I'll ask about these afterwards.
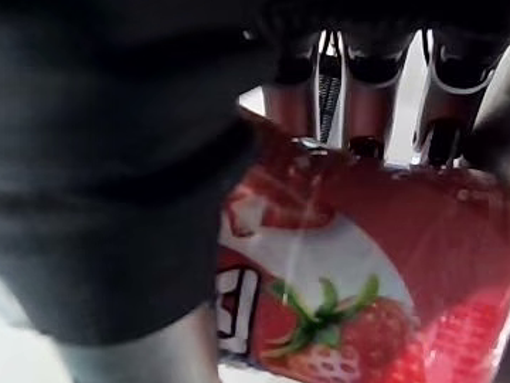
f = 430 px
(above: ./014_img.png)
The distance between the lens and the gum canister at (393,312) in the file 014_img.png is 8.5 centimetres.
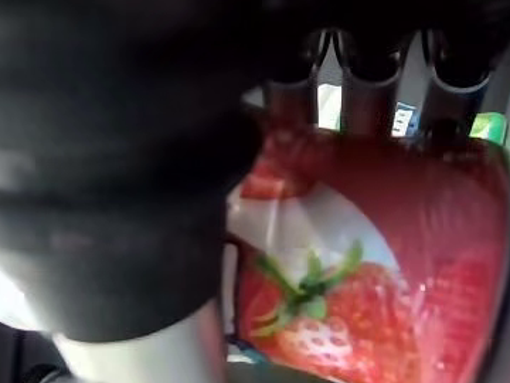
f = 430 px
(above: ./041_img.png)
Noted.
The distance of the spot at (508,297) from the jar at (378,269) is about 5.7 centimetres.
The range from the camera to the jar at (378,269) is 9.0 centimetres.
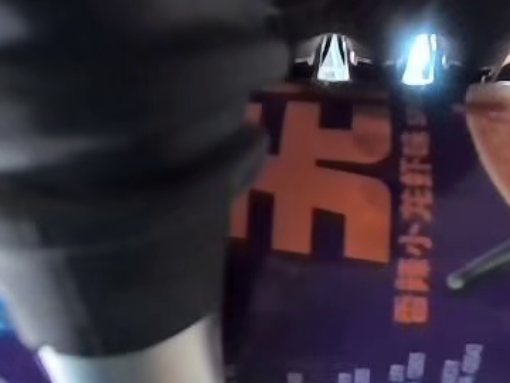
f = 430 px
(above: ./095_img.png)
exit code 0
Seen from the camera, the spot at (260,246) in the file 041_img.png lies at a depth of 9.5 centimetres.
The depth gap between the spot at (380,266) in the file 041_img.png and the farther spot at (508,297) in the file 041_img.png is 2.8 centimetres.
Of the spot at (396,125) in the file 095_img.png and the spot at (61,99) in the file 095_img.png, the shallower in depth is the spot at (61,99) in the file 095_img.png.
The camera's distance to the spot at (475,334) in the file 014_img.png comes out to 8.0 centimetres.
